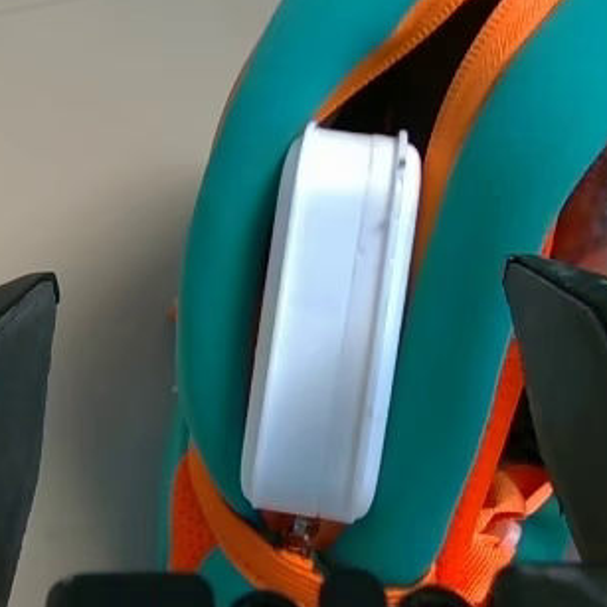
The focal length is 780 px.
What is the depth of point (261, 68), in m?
0.18
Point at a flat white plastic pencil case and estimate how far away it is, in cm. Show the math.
Location: (327, 319)
Opposite edges: (262, 317), (399, 337)
Apparent span = √((399 - 262)² + (337 - 317)²) = 138 px
Actual span ≈ 2.9 cm
Depth = focal length × actual span / apparent span = 780 × 2.9 / 138 = 16.4 cm
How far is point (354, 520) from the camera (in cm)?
18.2
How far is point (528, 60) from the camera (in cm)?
15.7
